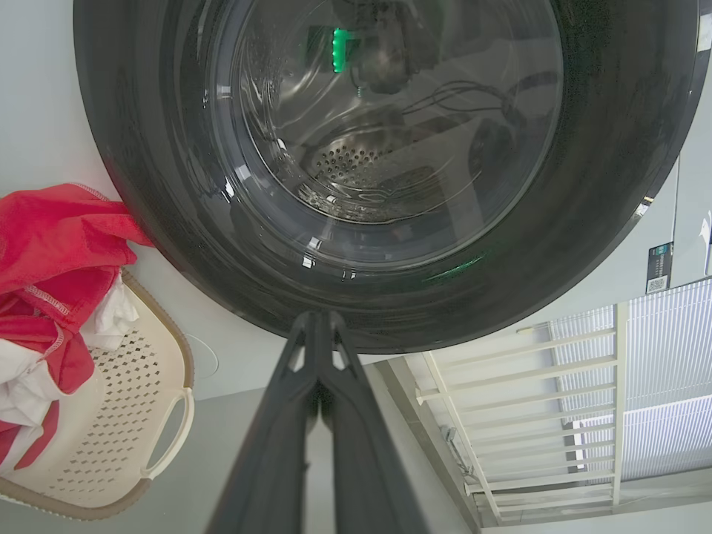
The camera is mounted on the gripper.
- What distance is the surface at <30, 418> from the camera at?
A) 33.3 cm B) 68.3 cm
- A)
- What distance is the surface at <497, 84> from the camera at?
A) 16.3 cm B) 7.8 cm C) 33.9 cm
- C)
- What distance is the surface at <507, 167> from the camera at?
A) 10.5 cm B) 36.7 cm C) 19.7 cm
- B)
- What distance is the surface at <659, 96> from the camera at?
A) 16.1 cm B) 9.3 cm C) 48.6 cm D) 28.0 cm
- D)
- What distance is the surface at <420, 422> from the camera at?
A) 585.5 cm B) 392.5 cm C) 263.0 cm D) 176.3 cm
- D)
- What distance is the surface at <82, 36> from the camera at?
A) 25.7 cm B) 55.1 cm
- A)
